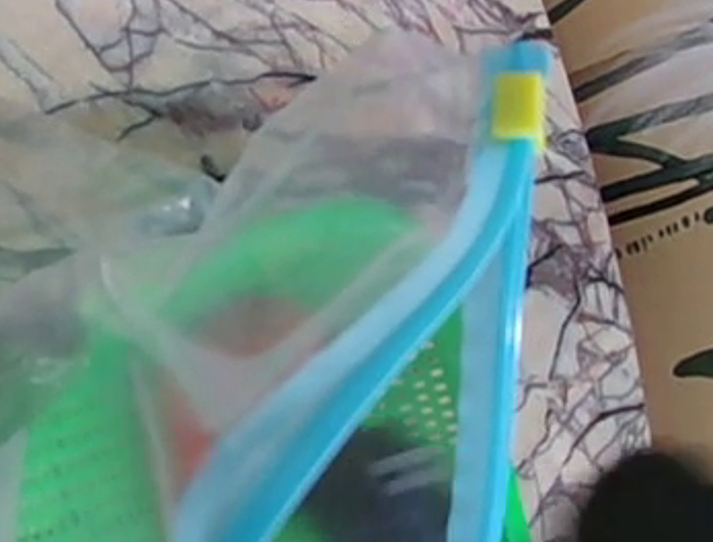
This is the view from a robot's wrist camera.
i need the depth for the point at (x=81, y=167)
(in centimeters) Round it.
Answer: Approximately 41 cm.
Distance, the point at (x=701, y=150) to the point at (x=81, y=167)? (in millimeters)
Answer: Approximately 579 mm.
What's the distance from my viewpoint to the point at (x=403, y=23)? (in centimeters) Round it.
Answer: Approximately 62 cm.
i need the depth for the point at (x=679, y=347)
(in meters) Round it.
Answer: Approximately 0.79 m.
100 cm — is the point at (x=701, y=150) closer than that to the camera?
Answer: Yes.
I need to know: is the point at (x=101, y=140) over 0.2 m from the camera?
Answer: Yes.
